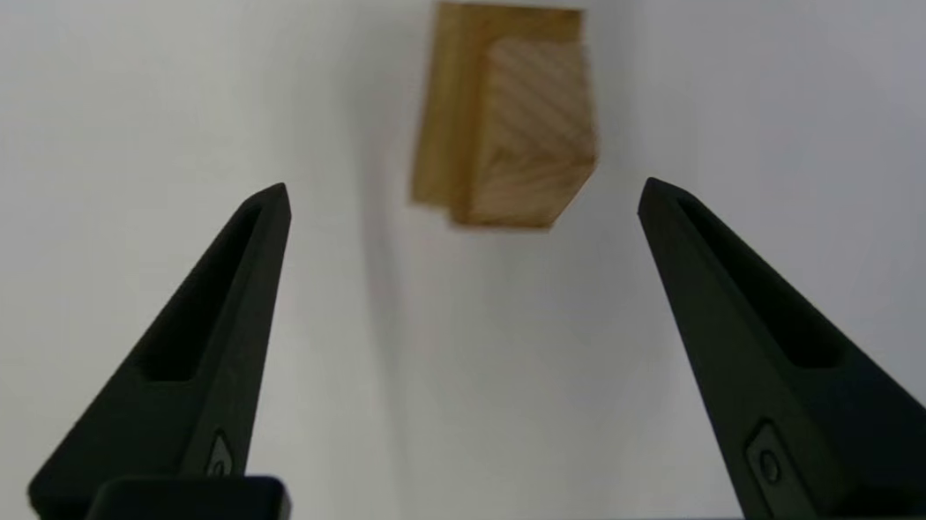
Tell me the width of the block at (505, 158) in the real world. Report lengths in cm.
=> 4.8
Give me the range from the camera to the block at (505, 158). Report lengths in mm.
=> 147
